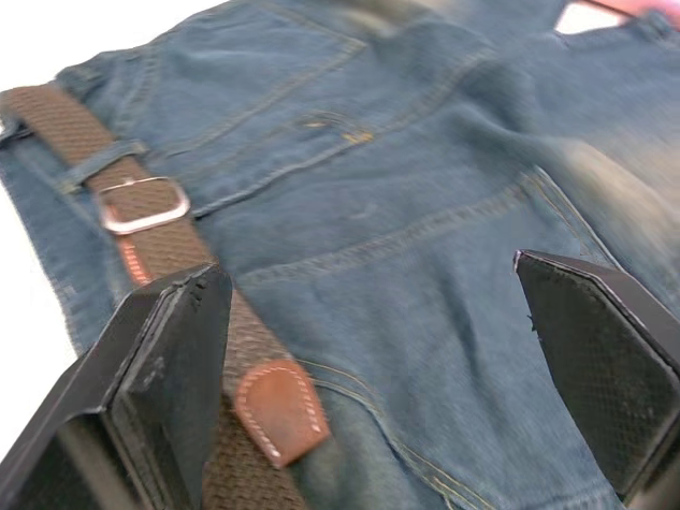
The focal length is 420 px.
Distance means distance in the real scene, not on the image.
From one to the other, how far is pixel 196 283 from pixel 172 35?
1.202 feet

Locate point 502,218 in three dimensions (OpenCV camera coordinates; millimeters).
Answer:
(91, -21, 237)

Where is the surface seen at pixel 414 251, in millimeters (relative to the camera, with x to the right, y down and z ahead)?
(40, -2, 228)

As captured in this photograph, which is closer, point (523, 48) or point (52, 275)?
point (52, 275)

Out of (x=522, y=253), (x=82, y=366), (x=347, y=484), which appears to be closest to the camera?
(x=82, y=366)

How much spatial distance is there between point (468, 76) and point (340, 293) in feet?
0.634

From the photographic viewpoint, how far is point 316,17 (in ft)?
1.239

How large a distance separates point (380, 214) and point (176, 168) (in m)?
0.133

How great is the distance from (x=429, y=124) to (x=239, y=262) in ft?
0.535

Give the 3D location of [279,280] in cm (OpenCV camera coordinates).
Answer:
(-3.0, 1.3, 21.3)

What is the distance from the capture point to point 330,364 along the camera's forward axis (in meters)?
0.185

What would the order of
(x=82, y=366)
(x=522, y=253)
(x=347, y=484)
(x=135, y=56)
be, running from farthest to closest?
1. (x=135, y=56)
2. (x=347, y=484)
3. (x=522, y=253)
4. (x=82, y=366)

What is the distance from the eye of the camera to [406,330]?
0.662 ft

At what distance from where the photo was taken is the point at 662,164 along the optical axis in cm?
24.2

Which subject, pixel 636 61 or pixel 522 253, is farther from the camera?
pixel 636 61

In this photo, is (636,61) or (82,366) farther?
(636,61)

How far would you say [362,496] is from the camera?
15.2 centimetres

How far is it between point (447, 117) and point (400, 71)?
6.8cm

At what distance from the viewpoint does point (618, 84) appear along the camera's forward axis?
28.9cm

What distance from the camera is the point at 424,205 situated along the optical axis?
0.813 ft

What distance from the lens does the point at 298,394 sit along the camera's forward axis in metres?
0.157

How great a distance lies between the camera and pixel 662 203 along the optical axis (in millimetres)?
223

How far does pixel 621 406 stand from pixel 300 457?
0.119 meters
